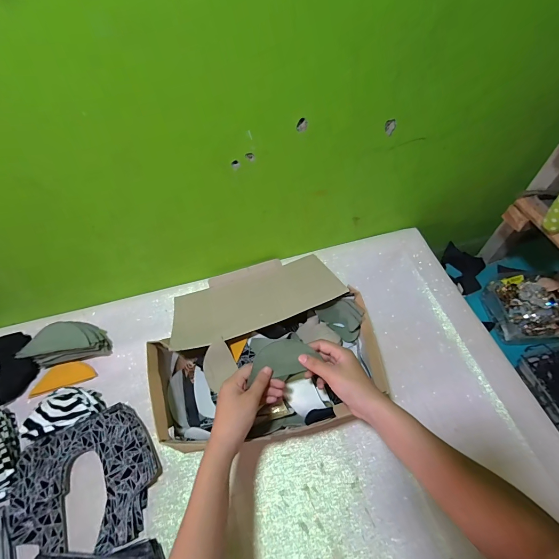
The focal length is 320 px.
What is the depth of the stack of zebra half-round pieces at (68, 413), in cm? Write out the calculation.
Edges: (19, 434), (101, 394)
Real size ≈ 15.3 cm
Size in the image = √((101 - 19)² + (434 - 394)²) = 91 px
Depth = focal length · real size / size in the image = 320 · 15.3 / 91 = 53.8 cm
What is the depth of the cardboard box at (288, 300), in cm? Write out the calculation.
Edges: (148, 385), (369, 316)
Real size ≈ 41.6 cm
Size in the image = √((369 - 148)² + (385 - 316)²) = 232 px
Depth = focal length · real size / size in the image = 320 · 41.6 / 232 = 57.4 cm
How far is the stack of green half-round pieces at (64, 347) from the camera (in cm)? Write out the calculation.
Edges: (15, 357), (109, 337)
Real size ≈ 18.0 cm
Size in the image = √((109 - 15)² + (357 - 337)²) = 96 px
Depth = focal length · real size / size in the image = 320 · 18.0 / 96 = 60.0 cm
